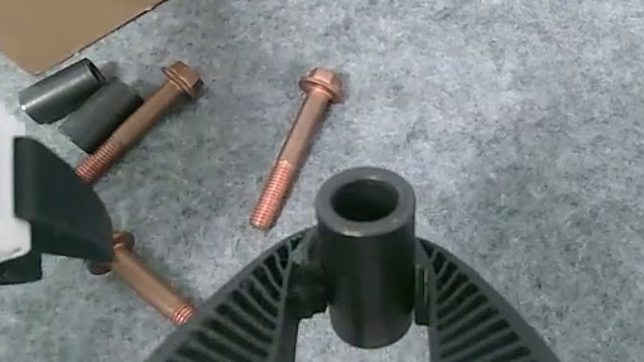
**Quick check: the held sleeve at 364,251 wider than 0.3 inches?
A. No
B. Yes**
B. Yes

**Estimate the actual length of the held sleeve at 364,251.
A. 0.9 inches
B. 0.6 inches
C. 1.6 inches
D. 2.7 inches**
C. 1.6 inches

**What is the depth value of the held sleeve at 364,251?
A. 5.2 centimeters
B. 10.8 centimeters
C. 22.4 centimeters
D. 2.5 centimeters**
B. 10.8 centimeters

